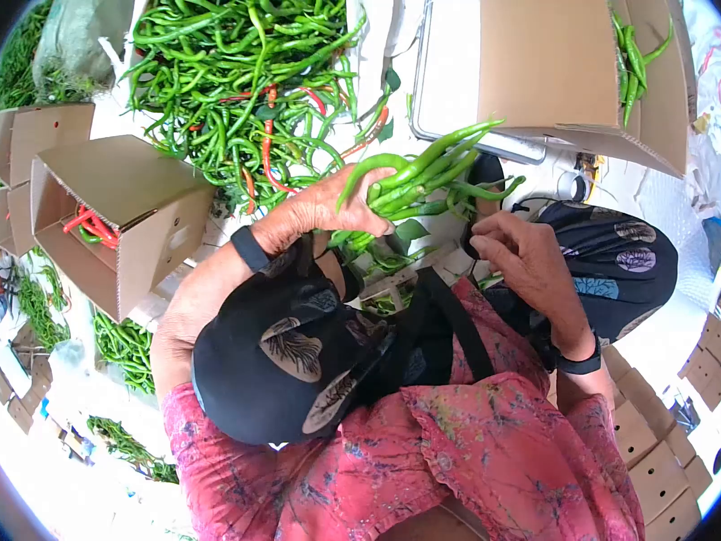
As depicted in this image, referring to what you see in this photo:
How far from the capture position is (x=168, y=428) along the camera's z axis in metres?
0.183

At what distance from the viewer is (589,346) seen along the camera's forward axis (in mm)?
210

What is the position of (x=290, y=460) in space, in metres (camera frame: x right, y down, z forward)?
(-0.067, 0.178, 0.208)

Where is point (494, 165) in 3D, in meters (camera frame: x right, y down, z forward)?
(0.301, -0.232, 0.538)

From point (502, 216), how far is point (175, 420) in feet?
1.214

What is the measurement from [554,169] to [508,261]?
0.513 meters

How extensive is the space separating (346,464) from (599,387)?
297 millimetres

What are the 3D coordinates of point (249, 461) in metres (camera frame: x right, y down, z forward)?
(-0.095, 0.162, 0.180)

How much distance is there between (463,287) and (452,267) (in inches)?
9.90

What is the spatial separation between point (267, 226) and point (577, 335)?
0.334m

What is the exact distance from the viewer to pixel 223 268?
0.833 feet

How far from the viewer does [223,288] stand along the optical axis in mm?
247

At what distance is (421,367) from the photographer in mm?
314

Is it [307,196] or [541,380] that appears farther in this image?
[541,380]

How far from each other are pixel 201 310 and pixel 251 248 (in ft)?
0.267

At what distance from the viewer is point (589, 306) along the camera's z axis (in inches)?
9.96

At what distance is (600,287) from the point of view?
0.239m

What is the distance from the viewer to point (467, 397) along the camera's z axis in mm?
232

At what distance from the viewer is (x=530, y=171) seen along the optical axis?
1.805ft
